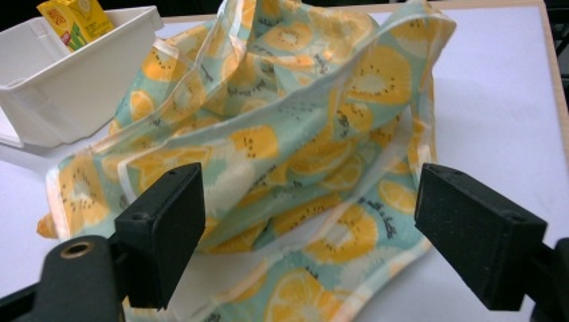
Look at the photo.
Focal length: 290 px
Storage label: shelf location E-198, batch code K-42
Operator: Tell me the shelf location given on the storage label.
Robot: The shelf location is E-198.
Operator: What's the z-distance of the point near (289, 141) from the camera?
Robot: around 130 mm
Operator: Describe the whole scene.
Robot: A crumpled light teal cloth printed with yellow-orange fruit slices fills the middle of a white table. A white plastic bin with a yellow carton in it sits at the top left. Two black gripper fingers reach in from the lower left and right.
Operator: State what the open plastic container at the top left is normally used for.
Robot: Holding or storing small items
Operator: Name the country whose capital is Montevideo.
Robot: Montevideo is the capital of Uruguay.
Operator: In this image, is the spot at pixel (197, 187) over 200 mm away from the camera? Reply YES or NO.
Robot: NO
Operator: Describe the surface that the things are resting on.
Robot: They are resting on a smooth white tabletop with a light wood-coloured edge.
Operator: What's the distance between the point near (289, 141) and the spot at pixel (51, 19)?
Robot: around 434 mm
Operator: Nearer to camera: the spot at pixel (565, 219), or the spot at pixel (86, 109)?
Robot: the spot at pixel (565, 219)
